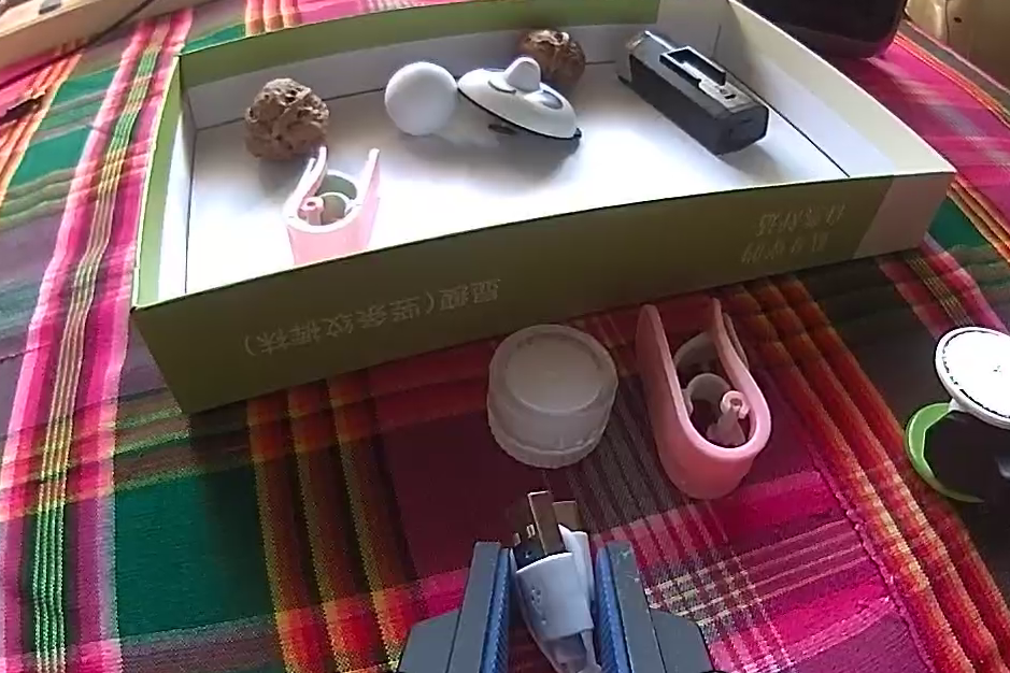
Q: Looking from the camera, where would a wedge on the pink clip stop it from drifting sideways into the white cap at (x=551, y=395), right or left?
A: Left
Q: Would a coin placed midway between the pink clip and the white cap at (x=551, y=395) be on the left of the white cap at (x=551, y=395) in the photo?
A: No
